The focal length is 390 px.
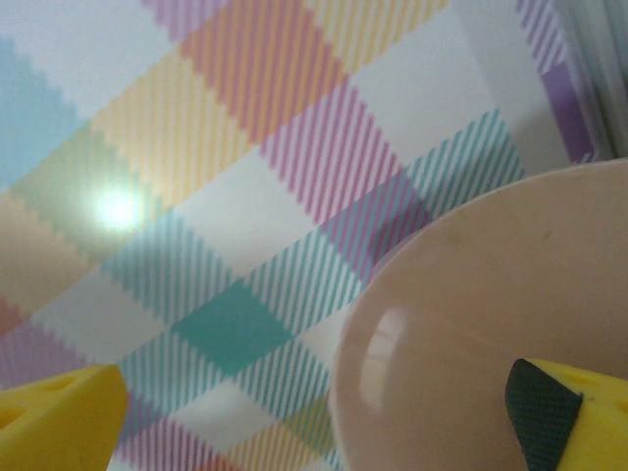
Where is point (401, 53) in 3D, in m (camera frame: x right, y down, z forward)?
(0.068, -0.136, 0.284)

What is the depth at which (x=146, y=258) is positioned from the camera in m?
0.33

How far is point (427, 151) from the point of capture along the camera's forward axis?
12.57 inches

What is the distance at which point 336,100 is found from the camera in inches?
11.57

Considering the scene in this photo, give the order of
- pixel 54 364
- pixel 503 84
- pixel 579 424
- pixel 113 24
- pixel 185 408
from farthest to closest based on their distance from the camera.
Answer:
pixel 185 408, pixel 54 364, pixel 503 84, pixel 113 24, pixel 579 424

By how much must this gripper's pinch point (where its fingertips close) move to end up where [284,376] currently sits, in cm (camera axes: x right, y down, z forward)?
(-2.9, 11.4, 31.9)

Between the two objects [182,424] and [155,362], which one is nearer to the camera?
[155,362]

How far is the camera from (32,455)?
65 mm

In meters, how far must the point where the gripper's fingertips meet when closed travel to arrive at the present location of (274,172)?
0.24

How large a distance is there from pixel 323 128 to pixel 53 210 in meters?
0.23

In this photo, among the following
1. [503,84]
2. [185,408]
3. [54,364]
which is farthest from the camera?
[185,408]

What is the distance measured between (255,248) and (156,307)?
0.363 ft

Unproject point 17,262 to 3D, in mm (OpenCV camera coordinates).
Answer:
(-247, 22, 323)

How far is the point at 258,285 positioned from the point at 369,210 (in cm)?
12.2

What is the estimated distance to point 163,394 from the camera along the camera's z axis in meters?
0.41

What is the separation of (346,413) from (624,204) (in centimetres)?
21.7

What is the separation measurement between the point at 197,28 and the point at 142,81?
54 mm

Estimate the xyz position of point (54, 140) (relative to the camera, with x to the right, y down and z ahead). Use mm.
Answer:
(-190, -71, 284)

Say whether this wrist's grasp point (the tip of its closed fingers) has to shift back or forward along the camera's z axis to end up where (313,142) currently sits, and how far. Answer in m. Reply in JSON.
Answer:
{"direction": "forward", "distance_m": 0.213}

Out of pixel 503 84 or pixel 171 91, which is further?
pixel 503 84

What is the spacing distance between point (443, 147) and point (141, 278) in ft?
0.93

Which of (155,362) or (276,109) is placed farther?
(155,362)

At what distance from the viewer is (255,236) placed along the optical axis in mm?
337

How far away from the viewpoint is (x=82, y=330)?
0.36 m

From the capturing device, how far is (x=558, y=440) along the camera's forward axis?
0.07 metres

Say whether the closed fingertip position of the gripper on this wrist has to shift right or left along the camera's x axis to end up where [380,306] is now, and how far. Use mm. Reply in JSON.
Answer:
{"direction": "right", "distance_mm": 50}

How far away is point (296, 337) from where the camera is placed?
0.39m
